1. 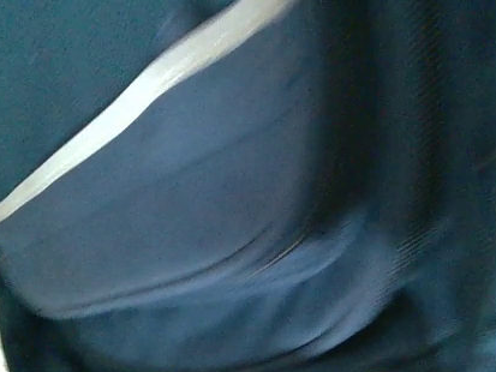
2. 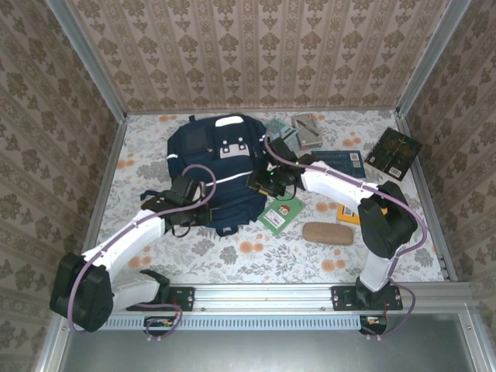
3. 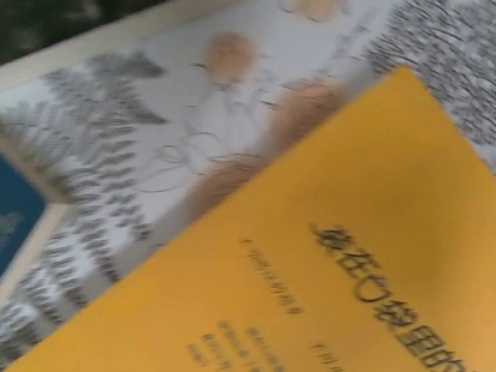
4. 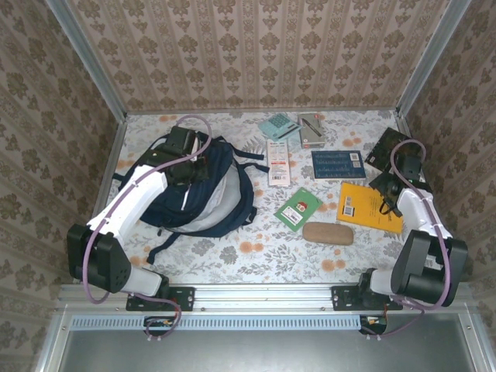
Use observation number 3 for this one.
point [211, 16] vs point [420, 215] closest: point [420, 215]
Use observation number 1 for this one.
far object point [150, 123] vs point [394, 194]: point [150, 123]
